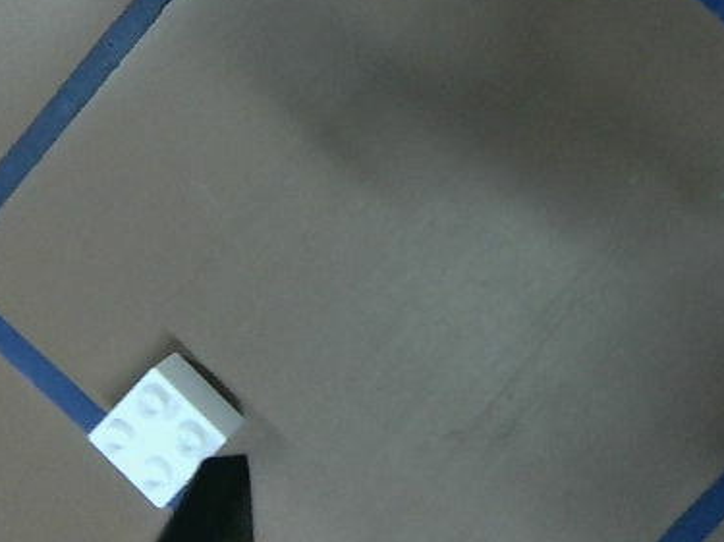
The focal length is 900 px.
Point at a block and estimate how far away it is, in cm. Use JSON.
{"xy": [172, 421], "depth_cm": 25.4}
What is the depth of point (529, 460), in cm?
24.6
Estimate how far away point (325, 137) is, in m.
0.243
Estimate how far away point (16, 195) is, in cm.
25.4
